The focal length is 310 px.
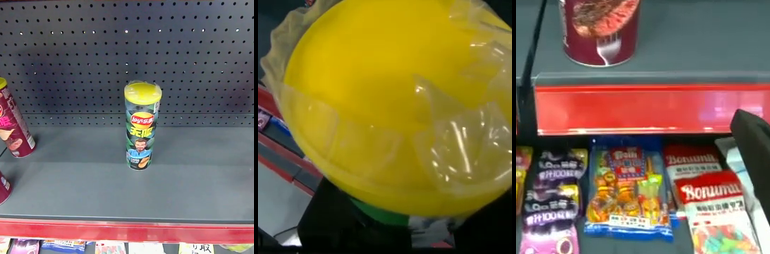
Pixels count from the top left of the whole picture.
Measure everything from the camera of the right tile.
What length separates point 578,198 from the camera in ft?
1.957

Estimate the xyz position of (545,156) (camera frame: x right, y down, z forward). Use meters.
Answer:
(-0.214, 0.065, 0.654)

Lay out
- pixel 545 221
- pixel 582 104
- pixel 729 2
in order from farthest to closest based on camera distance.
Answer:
1. pixel 545 221
2. pixel 729 2
3. pixel 582 104

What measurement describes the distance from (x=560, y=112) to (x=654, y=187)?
41.0 cm

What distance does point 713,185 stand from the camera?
62.5 cm

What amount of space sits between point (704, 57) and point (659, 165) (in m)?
0.412

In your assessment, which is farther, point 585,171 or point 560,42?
point 585,171

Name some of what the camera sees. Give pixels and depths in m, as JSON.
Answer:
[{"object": "maroon can", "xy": [599, 5], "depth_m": 0.220}, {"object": "red shelf lip", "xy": [686, 108], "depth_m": 0.260}]

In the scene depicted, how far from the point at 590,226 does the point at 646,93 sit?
0.377m

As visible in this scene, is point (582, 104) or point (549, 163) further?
point (549, 163)

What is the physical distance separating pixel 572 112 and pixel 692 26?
0.154 m

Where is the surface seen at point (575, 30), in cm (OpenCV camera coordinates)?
(-5.3, -7.5, 23.7)

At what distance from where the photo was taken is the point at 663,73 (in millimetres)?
257

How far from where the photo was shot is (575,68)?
251 millimetres

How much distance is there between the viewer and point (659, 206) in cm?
59.4

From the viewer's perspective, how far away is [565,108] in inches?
9.55

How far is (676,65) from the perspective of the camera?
0.875ft

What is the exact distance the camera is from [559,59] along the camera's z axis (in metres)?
0.259
